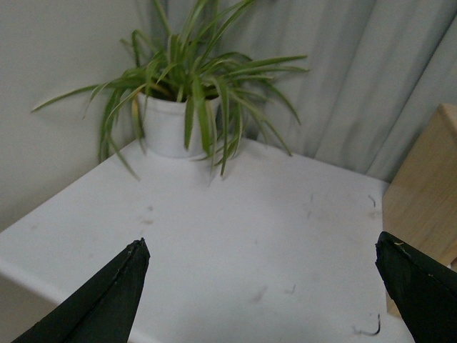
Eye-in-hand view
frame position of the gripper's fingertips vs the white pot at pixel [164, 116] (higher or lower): Lower.
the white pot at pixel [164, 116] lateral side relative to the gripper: Left.
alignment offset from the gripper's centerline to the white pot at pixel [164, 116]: 123 millimetres to the left and 94 millimetres down.
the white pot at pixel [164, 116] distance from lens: 511 millimetres.
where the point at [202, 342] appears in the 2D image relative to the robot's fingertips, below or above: Below.
